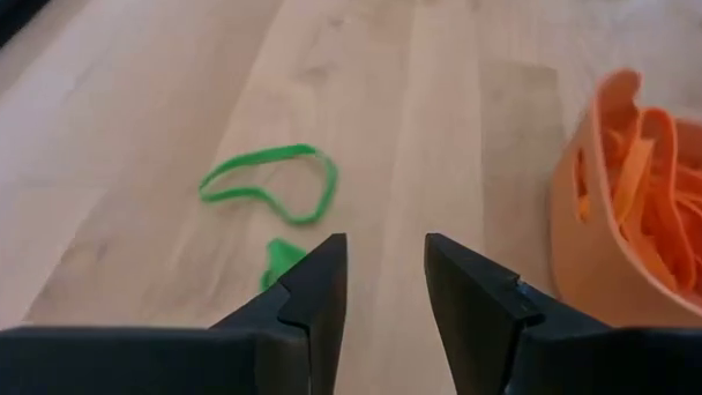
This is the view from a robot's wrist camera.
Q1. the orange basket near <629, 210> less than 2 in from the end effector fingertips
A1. No.

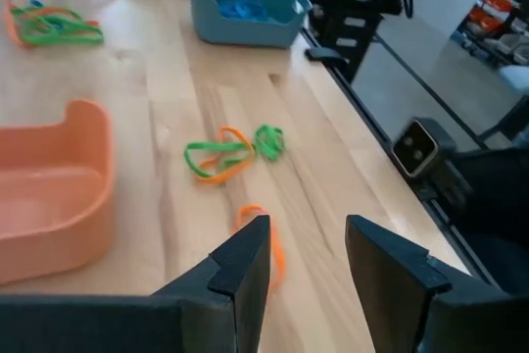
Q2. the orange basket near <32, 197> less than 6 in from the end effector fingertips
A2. No.

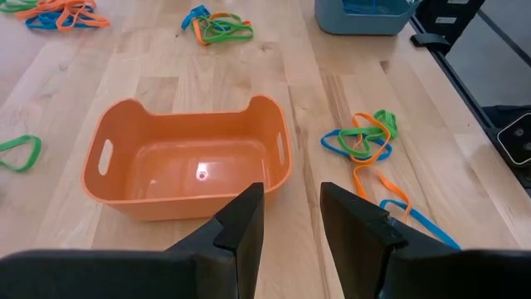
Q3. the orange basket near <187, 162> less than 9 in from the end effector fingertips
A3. Yes.

